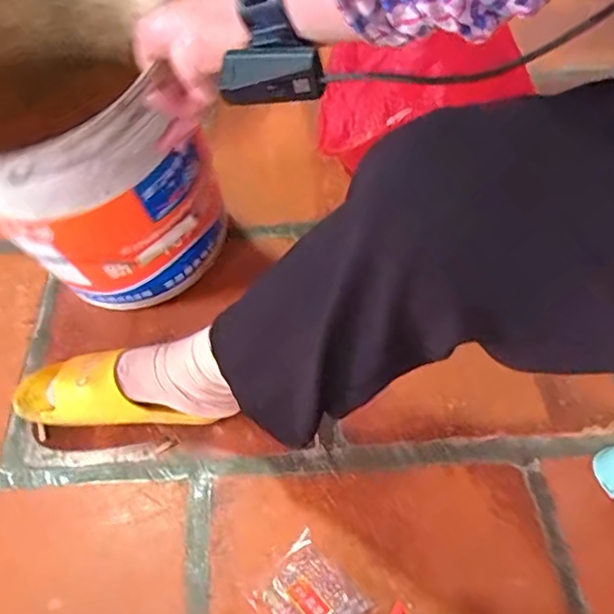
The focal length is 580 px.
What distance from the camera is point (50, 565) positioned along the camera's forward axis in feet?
1.803

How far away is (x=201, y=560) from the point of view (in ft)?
1.812

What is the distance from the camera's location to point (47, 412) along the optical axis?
0.595 metres

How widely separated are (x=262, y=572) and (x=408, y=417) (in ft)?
0.745

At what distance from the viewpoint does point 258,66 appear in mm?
389

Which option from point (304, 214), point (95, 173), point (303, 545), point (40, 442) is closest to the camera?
point (95, 173)

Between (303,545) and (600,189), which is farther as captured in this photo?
(303,545)

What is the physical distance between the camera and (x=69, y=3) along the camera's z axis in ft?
2.055

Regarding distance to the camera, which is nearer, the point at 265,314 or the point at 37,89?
the point at 265,314

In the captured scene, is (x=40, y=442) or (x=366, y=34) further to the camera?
(x=40, y=442)

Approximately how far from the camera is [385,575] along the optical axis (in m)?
0.549

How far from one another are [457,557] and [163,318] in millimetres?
433

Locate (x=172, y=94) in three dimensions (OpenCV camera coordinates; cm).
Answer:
(-11.9, -18.6, 50.6)

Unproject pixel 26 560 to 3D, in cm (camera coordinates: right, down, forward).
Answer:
(-27.7, 25.1, 55.3)

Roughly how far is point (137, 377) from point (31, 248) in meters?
0.177

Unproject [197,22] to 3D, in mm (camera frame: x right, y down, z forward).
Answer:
(-83, -215, 437)

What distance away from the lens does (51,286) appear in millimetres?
735

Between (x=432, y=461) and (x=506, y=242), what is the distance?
0.338 meters

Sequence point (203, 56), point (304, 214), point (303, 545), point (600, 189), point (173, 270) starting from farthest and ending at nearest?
point (304, 214), point (173, 270), point (303, 545), point (203, 56), point (600, 189)

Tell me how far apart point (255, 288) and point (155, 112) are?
178mm

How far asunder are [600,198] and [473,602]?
1.252 feet

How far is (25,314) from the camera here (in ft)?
2.385

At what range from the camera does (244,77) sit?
1.279 ft
